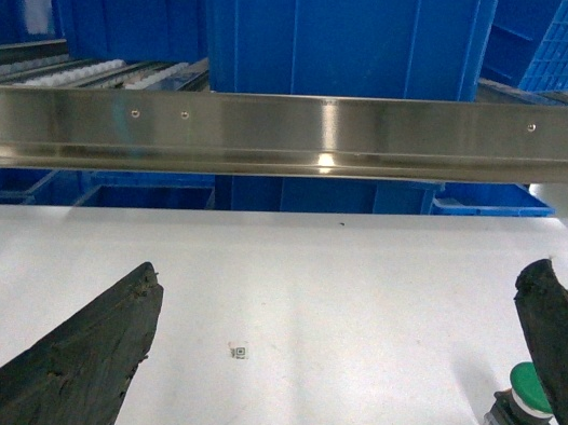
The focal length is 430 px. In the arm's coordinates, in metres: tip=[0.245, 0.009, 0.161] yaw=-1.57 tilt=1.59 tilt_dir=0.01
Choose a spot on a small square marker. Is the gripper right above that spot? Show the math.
Small square marker: at (237, 352)
Going straight down, the gripper lands: below the image
Offset right in the image ≈ -0.065 m
Offset up in the image ≈ 0.192 m
Image right, in the arm's axes = (cos(yaw), sin(yaw)) = (cos(-1.57), sin(-1.57)) = (0.001, -1.000)
Image up, in the arm's axes = (-sin(yaw), cos(yaw)) = (1.000, 0.001)
Move = offset right × image right + offset up × image up = -0.065 × (0.001, -1.000) + 0.192 × (1.000, 0.001) = (0.192, 0.065) m
New position = tip + move = (0.245, 0.009) + (0.192, 0.065) = (0.437, 0.074) m
Distance to move = √(0.192² + 0.065²) = 0.203 m
Lined up (within 0.02 m)? 0.203 ≥ 0.02, so no
